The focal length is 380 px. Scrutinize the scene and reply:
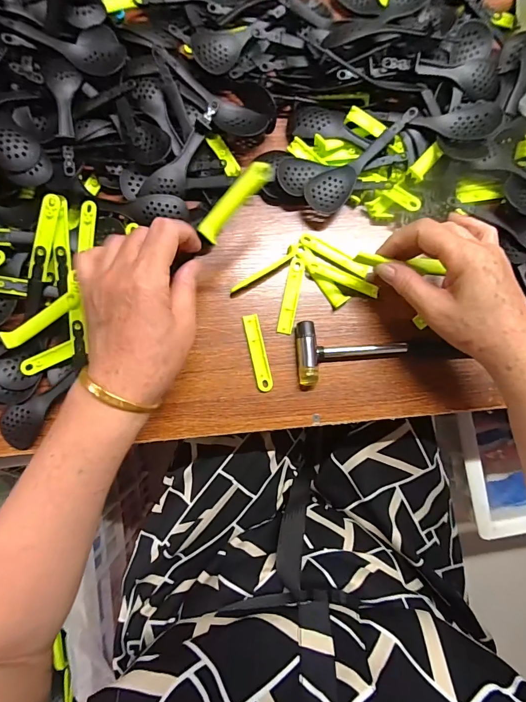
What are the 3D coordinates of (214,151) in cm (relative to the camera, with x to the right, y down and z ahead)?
(-4.9, -20.1, 38.4)

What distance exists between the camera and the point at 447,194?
38.7 centimetres

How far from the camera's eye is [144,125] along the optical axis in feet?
1.201

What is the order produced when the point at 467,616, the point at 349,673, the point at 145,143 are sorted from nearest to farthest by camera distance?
the point at 349,673, the point at 145,143, the point at 467,616

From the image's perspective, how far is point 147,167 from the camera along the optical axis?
14.79 inches

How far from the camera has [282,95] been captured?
397 mm

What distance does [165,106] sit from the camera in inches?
14.75

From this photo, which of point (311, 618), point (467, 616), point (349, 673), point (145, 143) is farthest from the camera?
point (467, 616)

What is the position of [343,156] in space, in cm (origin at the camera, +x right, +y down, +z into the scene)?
(8.4, -20.3, 39.9)

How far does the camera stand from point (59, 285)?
35.2 cm

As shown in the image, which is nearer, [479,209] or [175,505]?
[479,209]

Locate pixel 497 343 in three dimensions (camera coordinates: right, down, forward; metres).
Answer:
(0.177, -0.005, 0.288)

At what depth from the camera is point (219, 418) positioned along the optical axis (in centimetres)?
36.7

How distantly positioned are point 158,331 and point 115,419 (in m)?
0.067

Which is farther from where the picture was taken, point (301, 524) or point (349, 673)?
point (301, 524)

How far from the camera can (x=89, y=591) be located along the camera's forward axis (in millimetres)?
559

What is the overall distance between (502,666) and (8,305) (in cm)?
46.0

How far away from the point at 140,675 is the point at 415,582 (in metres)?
0.323

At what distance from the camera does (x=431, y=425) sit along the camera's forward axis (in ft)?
1.533

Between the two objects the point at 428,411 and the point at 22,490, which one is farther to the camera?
the point at 428,411

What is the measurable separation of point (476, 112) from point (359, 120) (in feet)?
0.361

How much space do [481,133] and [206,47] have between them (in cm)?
27.9

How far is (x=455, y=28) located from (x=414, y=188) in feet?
0.552
